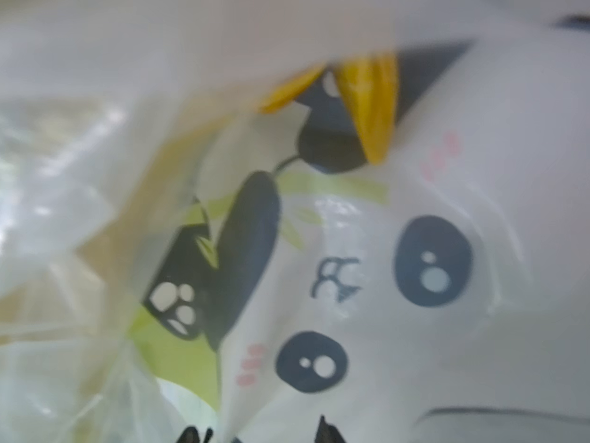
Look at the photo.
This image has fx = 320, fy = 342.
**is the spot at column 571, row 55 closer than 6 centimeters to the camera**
No

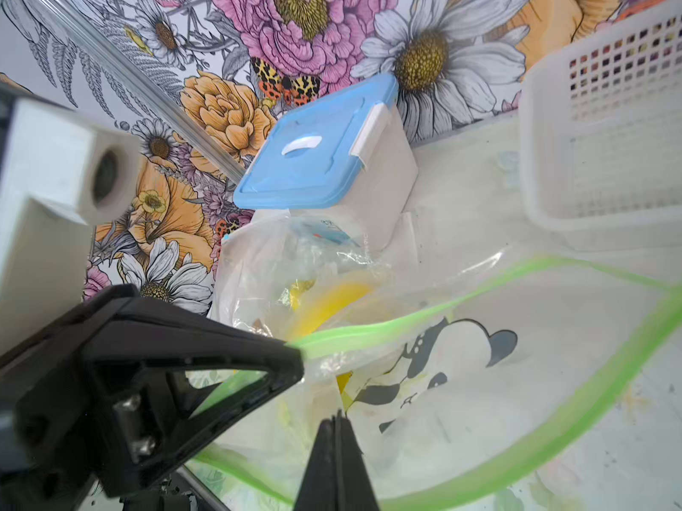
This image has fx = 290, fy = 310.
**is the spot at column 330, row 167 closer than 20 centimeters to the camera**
No

